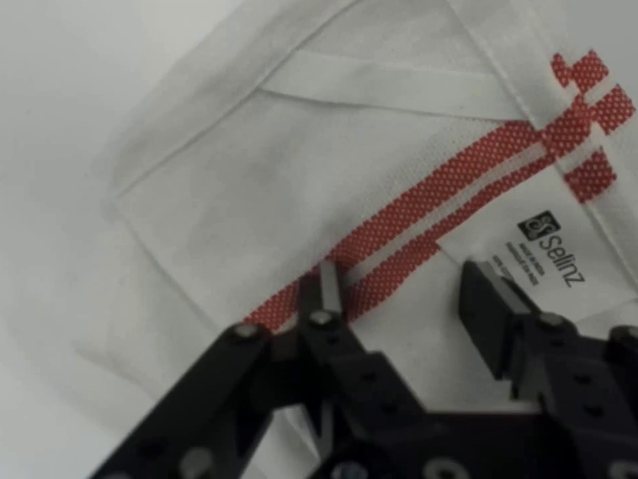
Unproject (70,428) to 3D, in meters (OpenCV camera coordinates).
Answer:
(-0.096, 0.073, 0.187)

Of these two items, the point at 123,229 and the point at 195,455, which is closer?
the point at 195,455

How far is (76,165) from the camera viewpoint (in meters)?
0.171

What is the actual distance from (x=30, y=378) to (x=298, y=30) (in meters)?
0.161

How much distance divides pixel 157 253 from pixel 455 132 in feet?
0.367

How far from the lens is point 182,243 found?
0.174m

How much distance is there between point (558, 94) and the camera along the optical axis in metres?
0.158

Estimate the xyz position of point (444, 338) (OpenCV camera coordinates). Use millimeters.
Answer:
(44, 35, 170)

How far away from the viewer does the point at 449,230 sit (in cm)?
16.7

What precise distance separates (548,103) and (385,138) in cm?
5.3

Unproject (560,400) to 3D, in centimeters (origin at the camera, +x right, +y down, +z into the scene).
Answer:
(4.6, 3.1, 9.3)

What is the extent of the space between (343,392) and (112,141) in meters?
0.125

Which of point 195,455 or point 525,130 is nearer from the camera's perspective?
point 195,455

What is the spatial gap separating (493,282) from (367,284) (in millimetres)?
41

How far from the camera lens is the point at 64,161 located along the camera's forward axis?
0.171m

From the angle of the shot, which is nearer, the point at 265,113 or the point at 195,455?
the point at 195,455

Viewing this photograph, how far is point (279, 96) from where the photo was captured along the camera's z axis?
165 mm

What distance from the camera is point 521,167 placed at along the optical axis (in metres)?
0.162

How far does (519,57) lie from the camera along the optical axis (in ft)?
0.516

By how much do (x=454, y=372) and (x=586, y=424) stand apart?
8.7 cm

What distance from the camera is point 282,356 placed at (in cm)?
11.7
